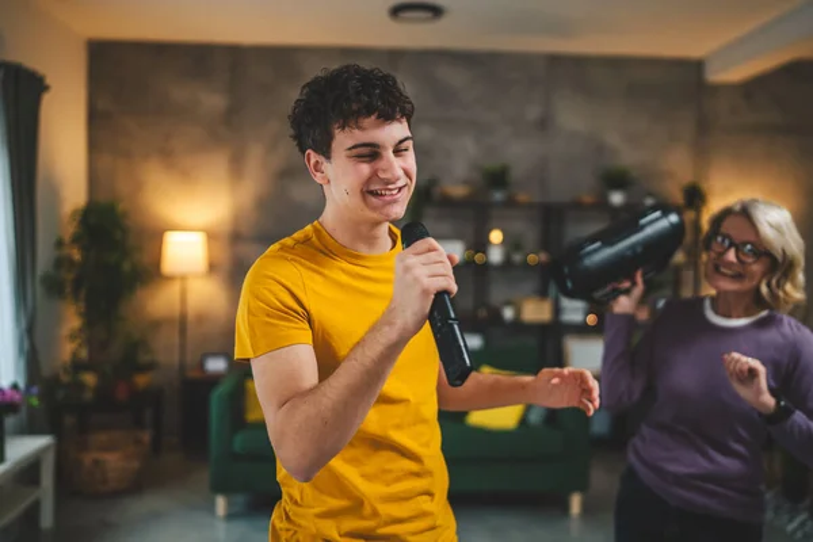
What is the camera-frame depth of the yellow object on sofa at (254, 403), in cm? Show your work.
Edges: (245, 378), (257, 423)
Actual span parallel to the image plane ≈ 26.7 cm
Span in the image = √((257 − 245)² + (423 − 378)²) = 47 px
Focal length ≈ 690 px
Depth = focal length × actual span ÷ span in the image = 690 × 26.7 ÷ 47 = 392.0 cm
